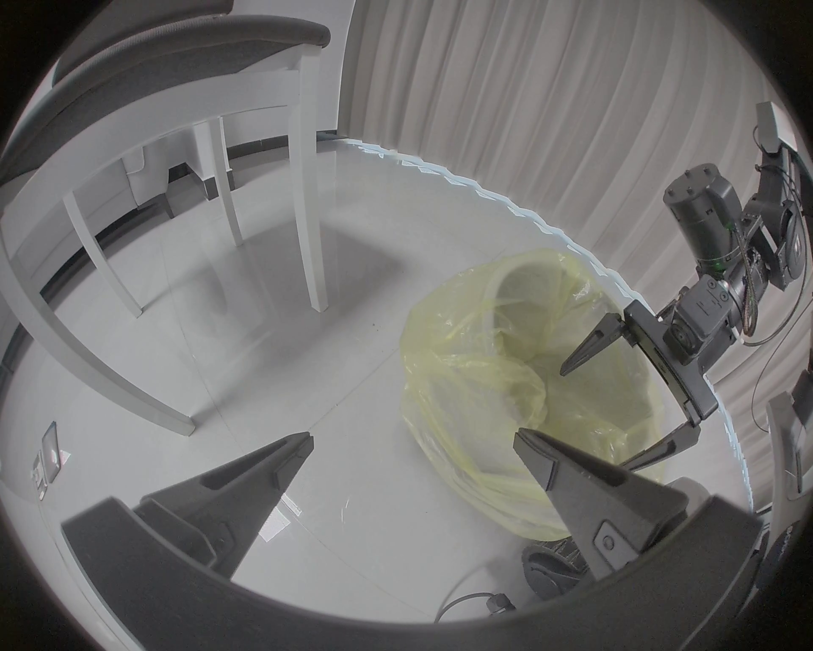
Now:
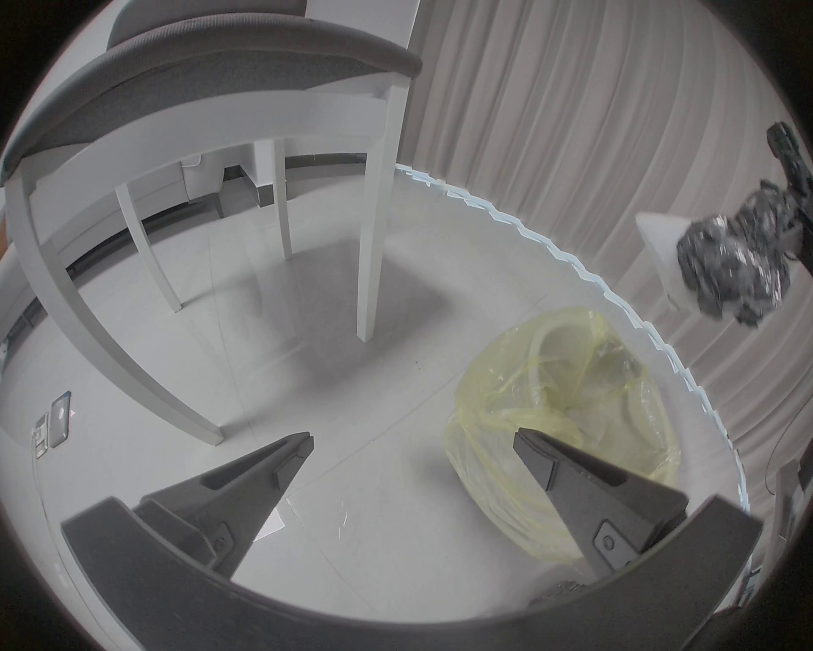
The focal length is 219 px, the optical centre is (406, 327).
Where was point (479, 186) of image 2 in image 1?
[432, 152]
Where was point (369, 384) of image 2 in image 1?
[329, 351]
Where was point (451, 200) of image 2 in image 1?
[404, 169]
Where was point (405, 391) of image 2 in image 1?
[365, 353]
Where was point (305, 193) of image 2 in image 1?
[254, 179]
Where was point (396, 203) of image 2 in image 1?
[347, 177]
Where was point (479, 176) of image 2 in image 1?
[430, 142]
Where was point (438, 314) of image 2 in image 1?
[393, 276]
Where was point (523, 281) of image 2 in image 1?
[480, 238]
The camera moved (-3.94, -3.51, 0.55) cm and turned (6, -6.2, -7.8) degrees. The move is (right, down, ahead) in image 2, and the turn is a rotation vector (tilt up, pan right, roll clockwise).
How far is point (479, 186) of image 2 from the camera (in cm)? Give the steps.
Same point in image 1: (432, 152)
Lens distortion: too large to triangulate
Depth by eye ≈ 126.1 cm
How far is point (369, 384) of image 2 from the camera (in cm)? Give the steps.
Same point in image 1: (329, 351)
Lens distortion: small
Without the rotation = (329, 351) rotated by (-6, 6.2, 7.8) degrees = (350, 364)
Parallax in y = 364 − 384 = -20 px
Pixels from centre = 364 − 327 = 37 px
Depth = (focal length × move down − pixels from centre × move ahead) ÷ parallax = (219 × (-3.51) − 37 × 0.55) ÷ (-20) = (-768.69 − 20.35) ÷ (-20) = -789.04 ÷ (-20) = 39.5 cm
